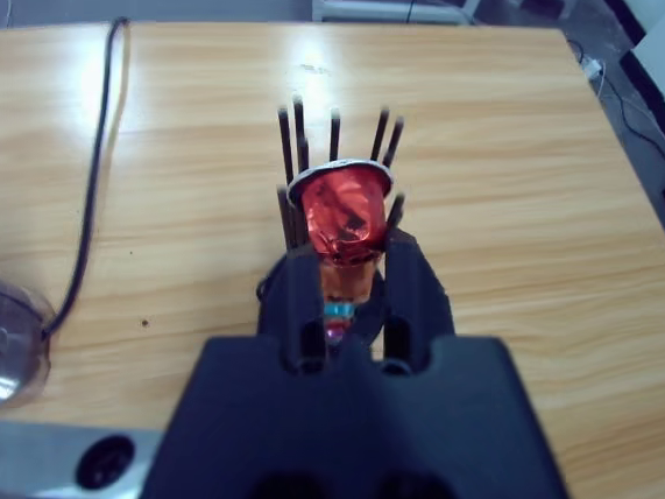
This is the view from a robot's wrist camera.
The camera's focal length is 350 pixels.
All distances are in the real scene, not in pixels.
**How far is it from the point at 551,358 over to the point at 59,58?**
0.586 m.

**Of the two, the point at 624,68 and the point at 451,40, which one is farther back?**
The point at 624,68.

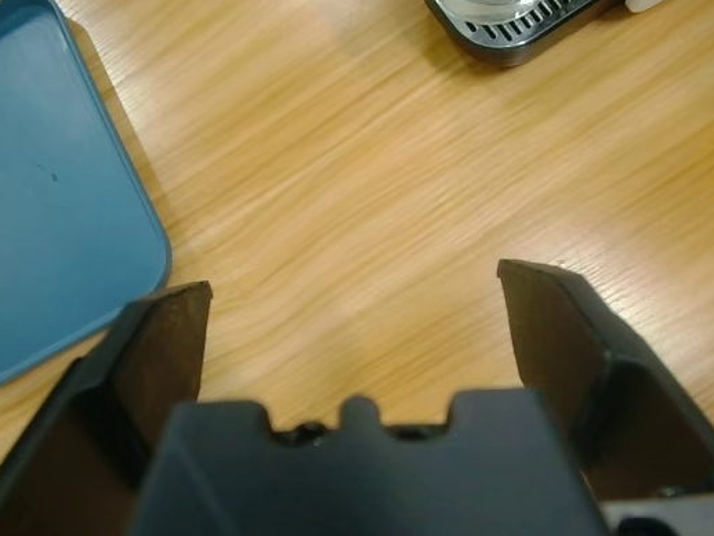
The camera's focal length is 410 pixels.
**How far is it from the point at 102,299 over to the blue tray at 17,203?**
0.089 m.

